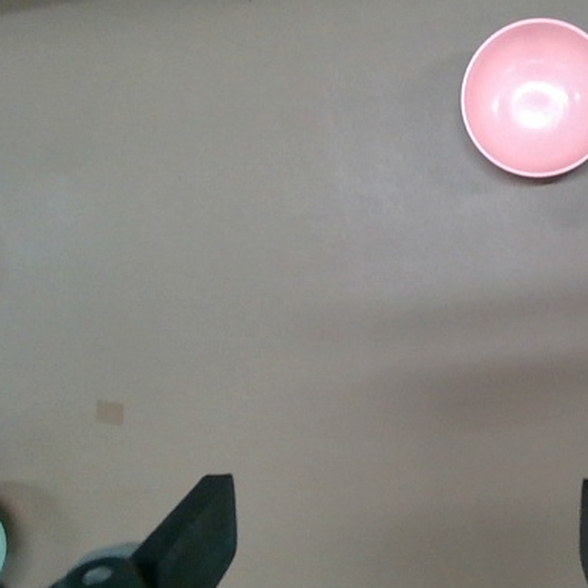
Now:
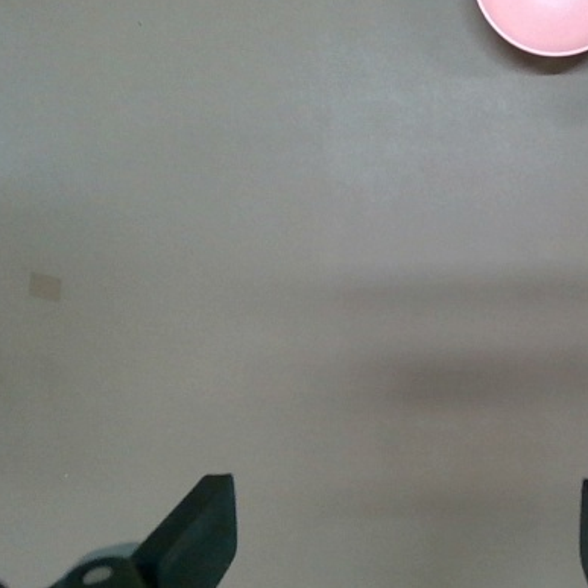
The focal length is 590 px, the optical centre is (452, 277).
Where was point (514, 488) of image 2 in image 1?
[551, 570]
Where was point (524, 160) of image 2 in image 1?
[529, 263]
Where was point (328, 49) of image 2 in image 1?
[344, 183]
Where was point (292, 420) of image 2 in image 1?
[338, 518]
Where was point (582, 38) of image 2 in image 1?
[569, 155]
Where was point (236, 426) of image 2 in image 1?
[287, 527]
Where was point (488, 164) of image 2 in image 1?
[496, 270]
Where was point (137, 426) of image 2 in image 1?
hidden
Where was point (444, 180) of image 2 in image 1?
[457, 288]
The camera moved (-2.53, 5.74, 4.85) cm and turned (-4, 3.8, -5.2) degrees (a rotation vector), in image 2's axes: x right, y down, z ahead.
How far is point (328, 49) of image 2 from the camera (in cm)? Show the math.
Match in image 1: (344, 183)
Lens distortion: small
Without the rotation = (344, 183) rotated by (4, -3.8, 5.2) degrees = (312, 127)
Parallax in y = 127 − 49 = 78 px
Pixels from centre = 127 − 277 = -150 px
Depth = (focal length × move down − pixels from centre × move ahead) ÷ parallax = (590 × 5.74 − (-150) × 4.85) ÷ 78 = (3386.6 − (-727.5)) ÷ 78 = 4114.1 ÷ 78 = 52.7 cm
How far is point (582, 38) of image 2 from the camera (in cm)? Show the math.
Match in image 1: (569, 155)
Lens distortion: small
Without the rotation = (569, 155) rotated by (4, -3.8, 5.2) degrees = (543, 123)
Parallax in y = 123 − 38 = 85 px
Pixels from centre = 123 − 277 = -154 px
Depth = (focal length × move down − pixels from centre × move ahead) ÷ parallax = (590 × 5.74 − (-154) × 4.85) ÷ 85 = (3386.6 − (-746.9)) ÷ 85 = 4133.5 ÷ 85 = 48.6 cm
